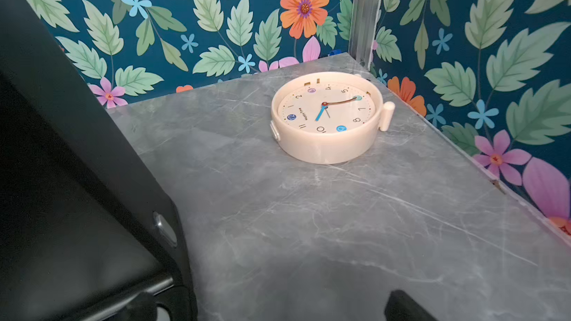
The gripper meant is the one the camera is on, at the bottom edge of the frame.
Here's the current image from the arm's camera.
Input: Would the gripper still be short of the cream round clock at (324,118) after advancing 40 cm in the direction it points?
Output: nope
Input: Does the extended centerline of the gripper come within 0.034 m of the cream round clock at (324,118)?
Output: nope
